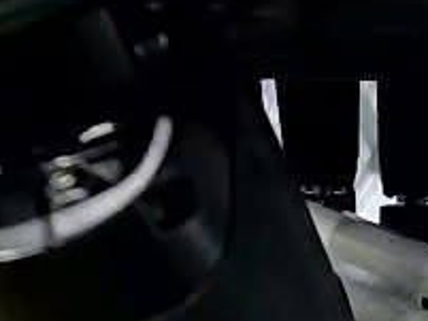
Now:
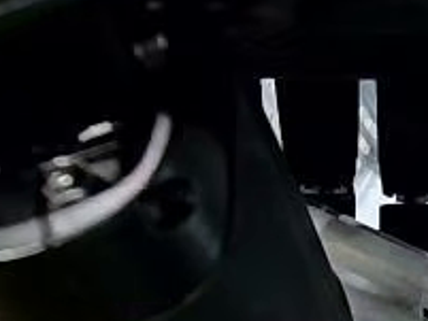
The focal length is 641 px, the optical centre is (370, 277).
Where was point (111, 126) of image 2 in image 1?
on the gripper
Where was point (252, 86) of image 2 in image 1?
on the gripper
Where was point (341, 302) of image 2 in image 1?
on the gripper
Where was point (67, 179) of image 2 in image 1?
on the gripper
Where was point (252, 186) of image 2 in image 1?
on the gripper
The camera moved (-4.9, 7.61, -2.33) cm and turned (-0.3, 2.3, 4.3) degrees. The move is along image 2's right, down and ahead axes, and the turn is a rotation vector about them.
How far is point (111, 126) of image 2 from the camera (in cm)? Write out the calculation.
In image 1: it moves with the camera, so can't triangulate
Depth ~ 5.7 cm
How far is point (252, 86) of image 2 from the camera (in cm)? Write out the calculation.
In image 1: it moves with the camera, so can't triangulate
Depth ~ 6.2 cm
